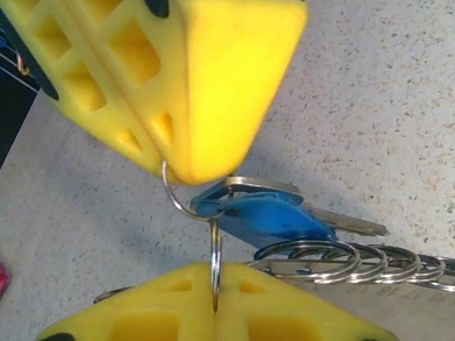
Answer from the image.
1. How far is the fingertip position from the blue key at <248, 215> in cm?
1.7
